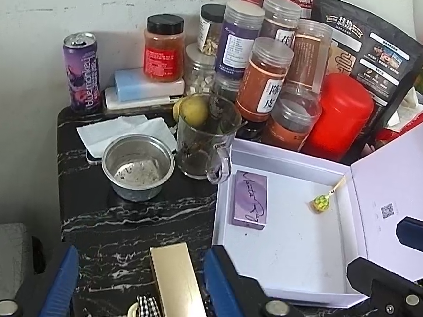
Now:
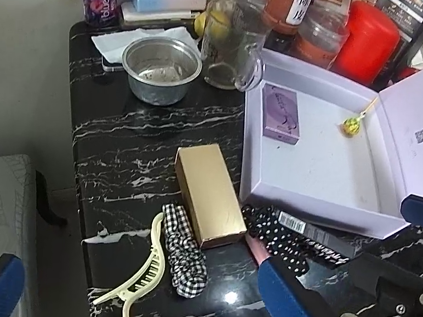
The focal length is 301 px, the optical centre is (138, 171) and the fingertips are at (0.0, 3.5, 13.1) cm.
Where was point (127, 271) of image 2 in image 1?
out of view
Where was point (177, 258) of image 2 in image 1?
out of view
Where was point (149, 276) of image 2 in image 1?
out of view
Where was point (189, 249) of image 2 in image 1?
out of view
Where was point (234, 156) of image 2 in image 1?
[203, 246]
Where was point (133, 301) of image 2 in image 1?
out of view
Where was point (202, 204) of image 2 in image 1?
[169, 298]
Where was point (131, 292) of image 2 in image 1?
out of view
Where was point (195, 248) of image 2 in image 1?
out of view
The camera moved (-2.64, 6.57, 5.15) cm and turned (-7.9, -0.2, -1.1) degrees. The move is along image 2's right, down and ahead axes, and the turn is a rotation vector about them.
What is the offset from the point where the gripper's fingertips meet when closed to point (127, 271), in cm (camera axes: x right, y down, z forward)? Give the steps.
In image 1: out of view, so can't triangulate
Depth ≈ 27.8 cm
Right of the camera ≈ -1.0 cm
Down from the camera ≈ 9.6 cm
Offset = (right, down, depth) - fingertips = (-1.0, 9.6, 27.8) - (0.0, 3.5, 13.1) = (-1.0, 6.1, 14.7) cm
Between the fingers? no
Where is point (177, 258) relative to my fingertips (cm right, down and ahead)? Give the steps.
In image 1: out of view, so can't triangulate
Depth ≈ 26.1 cm
Right of the camera ≈ 3.5 cm
Down from the camera ≈ 7.8 cm
Offset = (right, down, depth) - fingertips = (3.5, 7.8, 26.1) - (0.0, 3.5, 13.1) = (3.5, 4.3, 13.0) cm
Between the fingers? no
